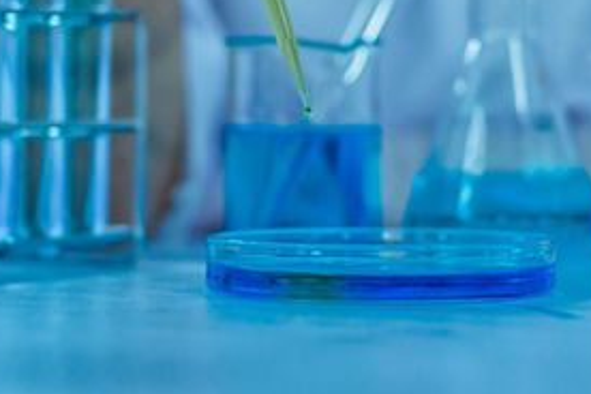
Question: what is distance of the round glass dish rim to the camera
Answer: 52.5 centimetres

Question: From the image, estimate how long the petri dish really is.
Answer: 9.2 centimetres

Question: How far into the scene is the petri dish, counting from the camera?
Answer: 50.5 centimetres

